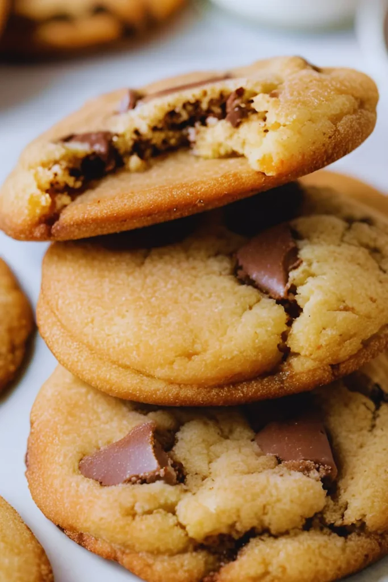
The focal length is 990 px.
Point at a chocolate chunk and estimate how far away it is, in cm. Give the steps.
Position in the image: (130, 460)
Edges: (78, 467), (168, 456)
Size in the image = √((168 − 78)² + (467 − 456)²) = 91 px
Actual size ≈ 1.8 cm
Depth = focal length × actual size / size in the image = 990 × 1.8 / 91 = 19.6 cm
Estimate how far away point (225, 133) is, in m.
0.216
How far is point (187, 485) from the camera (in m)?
0.197
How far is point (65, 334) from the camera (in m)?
0.215
